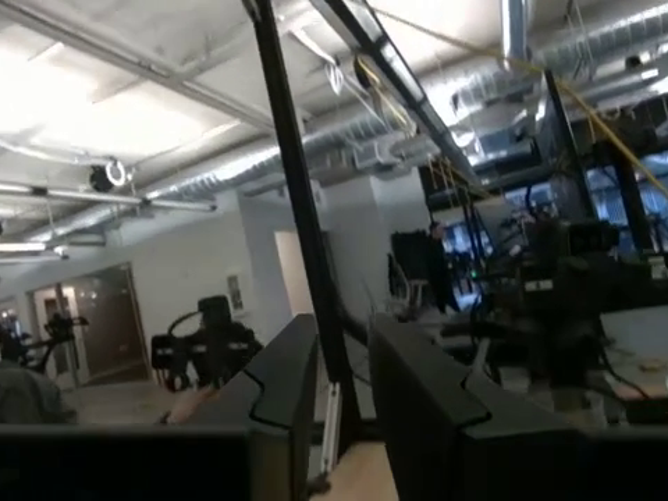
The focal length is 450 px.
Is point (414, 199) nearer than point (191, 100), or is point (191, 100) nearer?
point (191, 100)

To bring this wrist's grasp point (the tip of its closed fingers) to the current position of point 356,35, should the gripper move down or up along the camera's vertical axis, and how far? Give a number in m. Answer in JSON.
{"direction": "up", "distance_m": 1.066}

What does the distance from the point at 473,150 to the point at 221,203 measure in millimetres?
2778

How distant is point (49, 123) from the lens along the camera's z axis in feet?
11.220

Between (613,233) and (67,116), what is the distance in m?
3.871

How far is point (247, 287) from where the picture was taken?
4.826 m

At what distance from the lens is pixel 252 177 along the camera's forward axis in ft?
16.064

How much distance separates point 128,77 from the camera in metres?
3.176

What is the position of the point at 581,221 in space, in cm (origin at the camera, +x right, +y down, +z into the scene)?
(32.6, -3.8, 61.5)

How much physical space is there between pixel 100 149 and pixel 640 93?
5057mm

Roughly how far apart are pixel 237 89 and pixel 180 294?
2301mm

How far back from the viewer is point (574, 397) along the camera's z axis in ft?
2.242

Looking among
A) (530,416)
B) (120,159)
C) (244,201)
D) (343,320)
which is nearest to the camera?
(530,416)

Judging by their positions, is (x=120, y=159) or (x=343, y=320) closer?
(x=343, y=320)

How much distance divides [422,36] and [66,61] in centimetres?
254.3

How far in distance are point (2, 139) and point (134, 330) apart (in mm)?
2237

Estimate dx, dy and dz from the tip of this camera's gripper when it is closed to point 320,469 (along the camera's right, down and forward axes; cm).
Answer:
(-2.4, 31.5, 57.3)

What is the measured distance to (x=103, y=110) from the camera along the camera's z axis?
136.87 inches

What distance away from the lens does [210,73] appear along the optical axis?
3.410 metres

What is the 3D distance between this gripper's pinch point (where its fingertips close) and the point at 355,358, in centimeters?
70.6

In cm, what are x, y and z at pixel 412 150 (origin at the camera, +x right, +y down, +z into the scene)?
(84.9, -108.5, 499.0)

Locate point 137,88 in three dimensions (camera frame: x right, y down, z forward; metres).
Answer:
(-1.500, -1.234, 3.333)

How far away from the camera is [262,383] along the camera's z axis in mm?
69

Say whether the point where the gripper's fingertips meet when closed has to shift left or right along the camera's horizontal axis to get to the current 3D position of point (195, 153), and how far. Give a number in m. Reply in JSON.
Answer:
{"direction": "left", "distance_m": 1.451}

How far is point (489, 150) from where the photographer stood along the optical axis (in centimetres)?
488.6

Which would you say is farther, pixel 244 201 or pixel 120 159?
pixel 244 201

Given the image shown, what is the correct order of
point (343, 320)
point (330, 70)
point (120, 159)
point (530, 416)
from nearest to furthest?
point (530, 416), point (343, 320), point (330, 70), point (120, 159)
